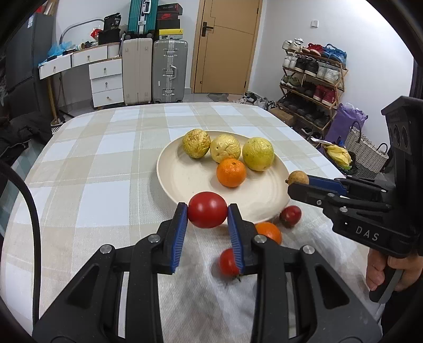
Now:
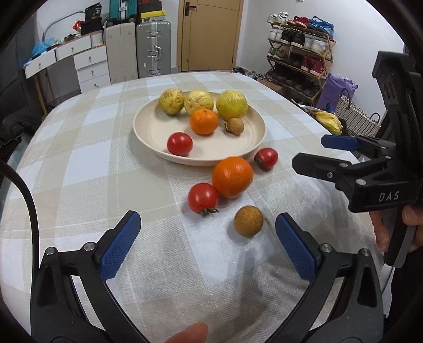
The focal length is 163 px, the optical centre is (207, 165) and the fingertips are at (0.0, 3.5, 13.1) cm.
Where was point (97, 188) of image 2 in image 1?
[117, 237]
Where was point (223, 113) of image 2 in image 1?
[250, 163]
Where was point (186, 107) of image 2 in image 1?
[212, 153]
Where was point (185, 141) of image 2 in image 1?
[218, 209]
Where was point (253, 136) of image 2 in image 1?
[277, 189]
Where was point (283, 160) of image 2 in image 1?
[305, 216]
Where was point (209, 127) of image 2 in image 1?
[237, 180]
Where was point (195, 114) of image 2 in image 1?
[224, 166]
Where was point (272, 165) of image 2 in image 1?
[295, 223]
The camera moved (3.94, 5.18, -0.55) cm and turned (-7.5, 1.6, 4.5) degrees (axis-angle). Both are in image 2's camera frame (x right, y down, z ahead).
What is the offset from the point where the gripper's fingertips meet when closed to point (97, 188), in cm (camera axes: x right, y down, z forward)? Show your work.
In image 1: (117, 237)
Lens distortion: too large to triangulate
Depth ~ 19.7 cm
Right of the camera ~ -16.1 cm
Down from the camera ~ 3.4 cm
From the fingertips = (right, down, depth) - fingertips = (-16.1, 3.4, 19.7) - (0.0, 3.5, 13.1) = (-16.1, -0.1, 6.6) cm
Between the fingers? no
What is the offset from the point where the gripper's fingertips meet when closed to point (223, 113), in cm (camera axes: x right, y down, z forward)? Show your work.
In image 1: (250, 163)
Lens distortion: too large to triangulate
Depth ~ 30.7 cm
Right of the camera ~ 3.2 cm
Down from the camera ~ -10.3 cm
From the fingertips = (right, down, depth) - fingertips = (3.2, -10.3, 30.7) - (0.0, 3.5, 13.1) = (3.2, -13.8, 17.6) cm
Between the fingers? no
